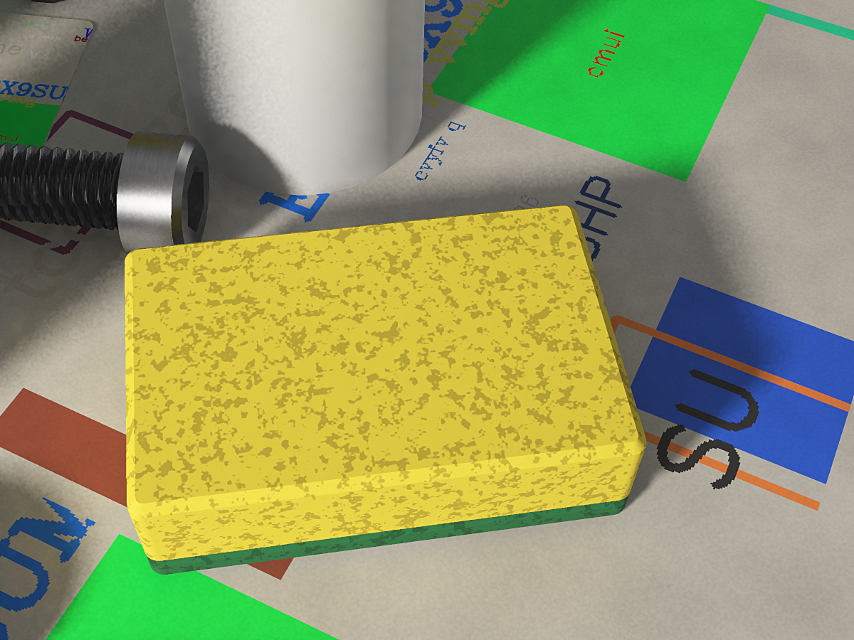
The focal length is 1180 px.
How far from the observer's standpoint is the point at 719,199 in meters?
0.319

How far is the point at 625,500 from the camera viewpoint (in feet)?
0.850

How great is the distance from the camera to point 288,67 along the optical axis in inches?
11.02

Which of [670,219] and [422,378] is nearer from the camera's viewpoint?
[422,378]

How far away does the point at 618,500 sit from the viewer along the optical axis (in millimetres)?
256

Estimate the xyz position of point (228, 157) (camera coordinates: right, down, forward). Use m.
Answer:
(-0.053, -0.043, 0.312)

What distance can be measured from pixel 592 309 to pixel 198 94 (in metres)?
0.117

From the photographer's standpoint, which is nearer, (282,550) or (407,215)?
(282,550)

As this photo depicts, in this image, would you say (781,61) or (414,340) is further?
(781,61)

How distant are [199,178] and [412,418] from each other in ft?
0.322

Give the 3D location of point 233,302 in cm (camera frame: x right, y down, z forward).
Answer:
(-4.2, -0.4, 25.7)

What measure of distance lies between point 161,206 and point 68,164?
1.17 inches

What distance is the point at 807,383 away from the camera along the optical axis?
28.4 centimetres

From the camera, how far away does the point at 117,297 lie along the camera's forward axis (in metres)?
0.295

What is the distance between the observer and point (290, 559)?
0.255 metres

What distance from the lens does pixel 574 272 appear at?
0.265 metres

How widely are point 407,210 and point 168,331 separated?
0.085 meters

